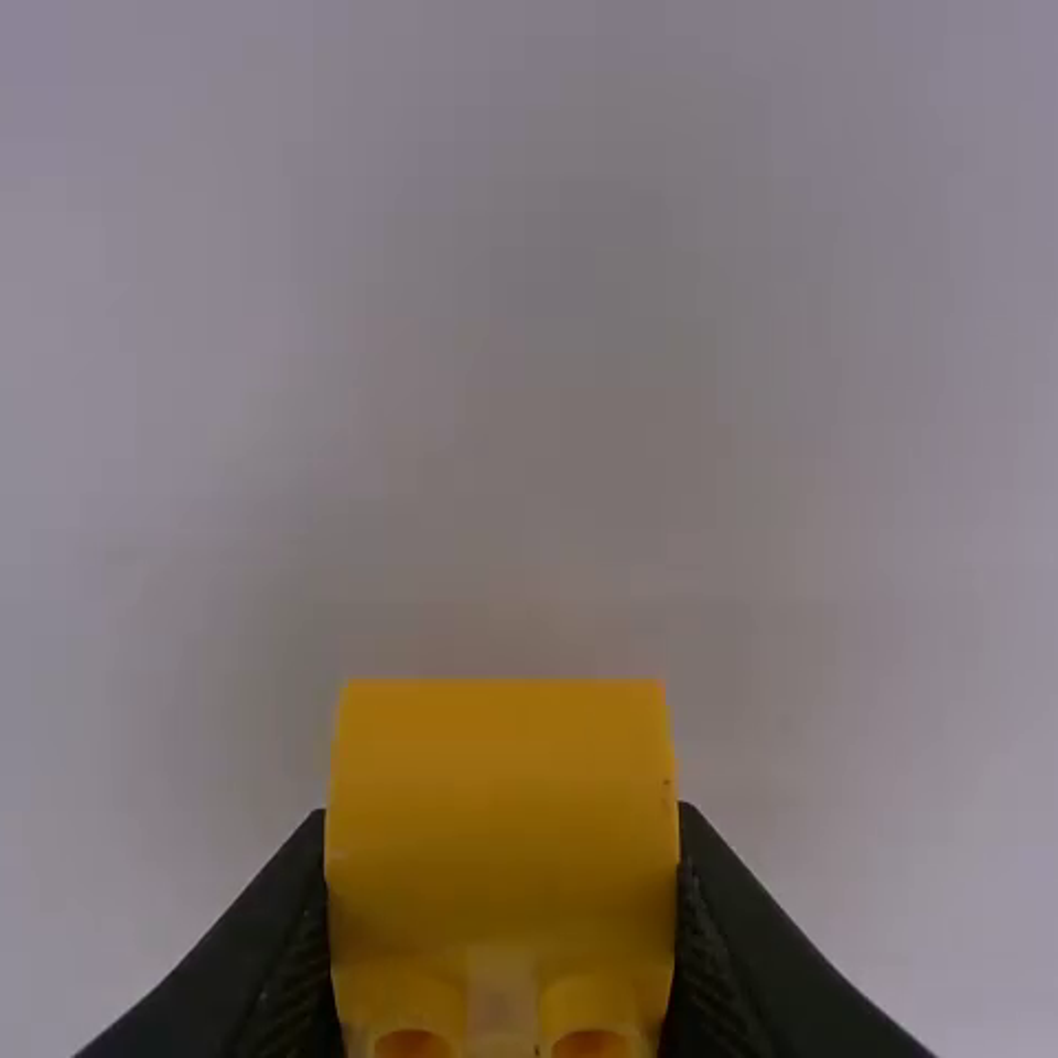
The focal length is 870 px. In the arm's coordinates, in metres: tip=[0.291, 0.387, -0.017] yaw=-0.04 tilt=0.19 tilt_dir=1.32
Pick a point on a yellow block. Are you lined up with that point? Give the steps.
Yellow block: pixel (499, 803)
Going straight down, the gripper lands at: (498, 856)
Error right in the picture ≈ 0.000 m
Error up in the picture ≈ 0.015 m
Picture right, in the arm's axes = (cos(yaw), sin(yaw)) = (cos(-0.04), sin(-0.04)) = (0.999, -0.040)
Picture up, in the arm's axes = (-sin(yaw), cos(yaw)) = (0.040, 0.999)
Move = error right × picture right + error up × picture up = 0.000 × (0.999, -0.040) + 0.015 × (0.040, 0.999) = (0.001, 0.015) m
Target = tip + move = (0.291, 0.387) + (0.001, 0.015) = (0.292, 0.402) m
Length of the move = √(0.001² + 0.015²) = 0.015 m
Lined up (within 0.02 m)? 0.015 < 0.02, so yes
